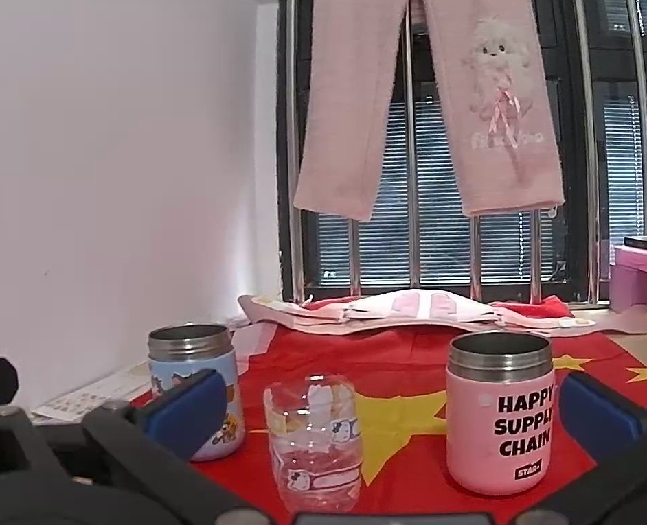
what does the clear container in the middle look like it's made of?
It looks like thin transparent plastic.
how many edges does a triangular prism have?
A triangular prism has nine edges.
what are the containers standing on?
They're standing on a red cloth with yellow stars, in front of a barred window.
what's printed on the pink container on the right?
It has black lettering that reads HAPPY SUPPLY CHAIN, with a small STAR label below.
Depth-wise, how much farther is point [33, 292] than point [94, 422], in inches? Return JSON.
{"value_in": 18.8}
